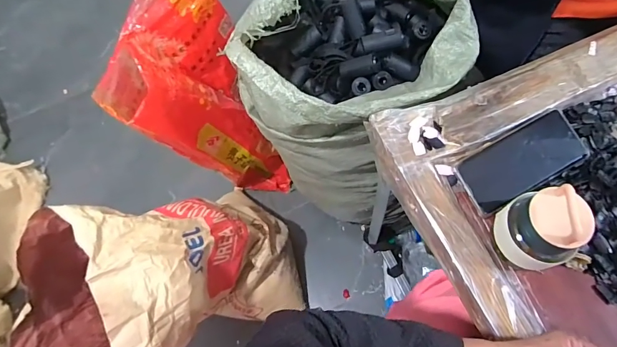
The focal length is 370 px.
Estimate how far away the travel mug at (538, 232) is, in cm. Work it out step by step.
Edge pixels: (495, 243), (592, 213)
True size ≈ 10.9 cm
Size in the image = √((592 - 495)² + (243 - 213)²) = 102 px
Distance from the camera = focal length · true size / size in the image = 370 · 10.9 / 102 = 39.5 cm
